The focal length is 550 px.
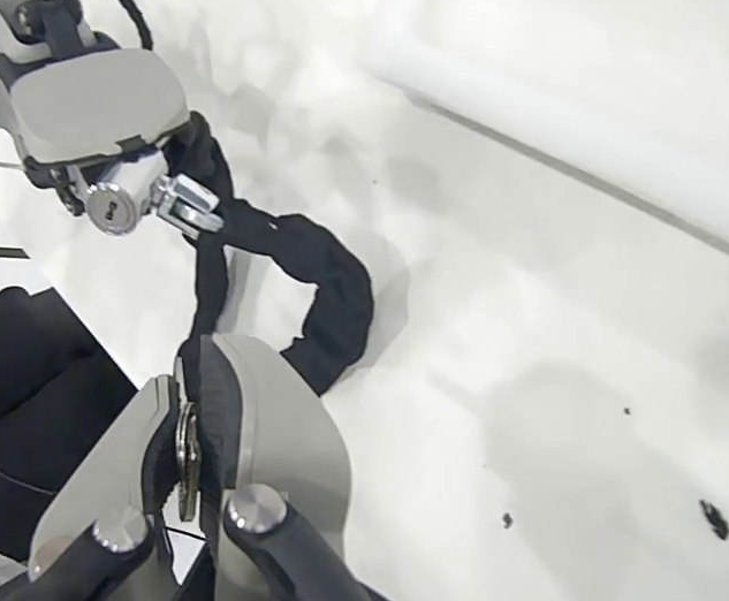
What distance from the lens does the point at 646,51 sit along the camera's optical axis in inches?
7.80

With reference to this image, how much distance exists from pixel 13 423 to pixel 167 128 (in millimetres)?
652

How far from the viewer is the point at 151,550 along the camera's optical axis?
7.3cm

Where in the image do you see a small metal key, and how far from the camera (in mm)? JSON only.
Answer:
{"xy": [183, 464], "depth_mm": 104}

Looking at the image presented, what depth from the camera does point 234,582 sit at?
0.252ft

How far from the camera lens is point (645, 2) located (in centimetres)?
19.8

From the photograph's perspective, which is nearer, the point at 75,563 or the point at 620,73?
the point at 75,563

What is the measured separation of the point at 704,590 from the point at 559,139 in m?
0.173

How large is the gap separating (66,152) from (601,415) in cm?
22.5

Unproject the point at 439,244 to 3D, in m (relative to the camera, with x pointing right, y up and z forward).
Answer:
(0.031, 0.024, 0.276)

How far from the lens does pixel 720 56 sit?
18.9cm

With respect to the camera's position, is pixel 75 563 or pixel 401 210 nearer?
pixel 75 563

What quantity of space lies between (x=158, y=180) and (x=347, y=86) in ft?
0.473

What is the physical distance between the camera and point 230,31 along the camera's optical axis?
34.1 cm

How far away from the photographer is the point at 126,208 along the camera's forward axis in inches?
6.94

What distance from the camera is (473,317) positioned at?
0.881 feet

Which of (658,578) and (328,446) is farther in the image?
(658,578)

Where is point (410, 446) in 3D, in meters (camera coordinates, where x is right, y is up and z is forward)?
(0.022, -0.074, 0.287)
